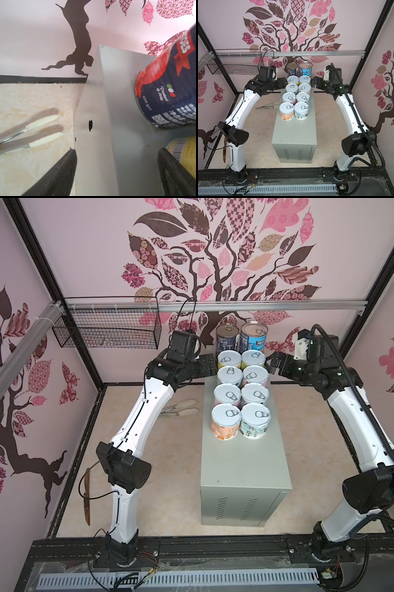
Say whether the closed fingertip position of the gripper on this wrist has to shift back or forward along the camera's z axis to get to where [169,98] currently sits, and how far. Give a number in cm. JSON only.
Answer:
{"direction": "back", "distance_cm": 2.0}

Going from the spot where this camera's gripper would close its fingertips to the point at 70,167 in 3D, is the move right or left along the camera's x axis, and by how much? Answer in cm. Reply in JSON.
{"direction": "left", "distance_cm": 3.6}

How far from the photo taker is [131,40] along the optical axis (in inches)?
15.57

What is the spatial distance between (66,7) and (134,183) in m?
0.349

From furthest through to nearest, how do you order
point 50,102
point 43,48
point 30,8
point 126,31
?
point 50,102 → point 43,48 → point 126,31 → point 30,8

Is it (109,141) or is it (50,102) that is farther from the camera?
(50,102)

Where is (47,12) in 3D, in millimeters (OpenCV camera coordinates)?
(-120, -197, 286)

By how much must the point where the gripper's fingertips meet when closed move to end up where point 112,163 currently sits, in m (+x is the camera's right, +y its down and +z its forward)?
(-0.003, 0.003, -0.005)

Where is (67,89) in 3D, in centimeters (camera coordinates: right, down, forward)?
(-11.8, -3.4, 47.3)

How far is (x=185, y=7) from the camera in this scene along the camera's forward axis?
0.291 metres

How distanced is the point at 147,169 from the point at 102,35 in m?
0.372

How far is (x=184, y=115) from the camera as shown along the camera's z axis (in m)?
0.073

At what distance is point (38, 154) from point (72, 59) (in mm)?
317

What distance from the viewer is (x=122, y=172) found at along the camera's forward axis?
86 mm

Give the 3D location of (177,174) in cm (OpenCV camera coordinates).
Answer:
(4.9, 4.3, 6.1)

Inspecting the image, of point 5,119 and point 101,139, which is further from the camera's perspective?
point 5,119

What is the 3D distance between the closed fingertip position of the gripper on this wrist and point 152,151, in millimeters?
36

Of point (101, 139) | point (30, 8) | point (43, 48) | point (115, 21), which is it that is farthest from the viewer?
point (43, 48)

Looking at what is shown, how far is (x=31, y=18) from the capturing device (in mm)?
296

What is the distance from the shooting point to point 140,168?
0.294 feet

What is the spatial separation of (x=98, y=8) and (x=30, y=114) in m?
0.372

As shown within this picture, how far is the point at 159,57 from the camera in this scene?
84mm

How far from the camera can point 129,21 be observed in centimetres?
32.6

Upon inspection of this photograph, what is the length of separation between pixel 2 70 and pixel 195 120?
1.767 ft

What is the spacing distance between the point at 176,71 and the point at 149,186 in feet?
0.287

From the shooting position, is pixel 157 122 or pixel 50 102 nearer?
pixel 157 122

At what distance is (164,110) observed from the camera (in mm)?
82
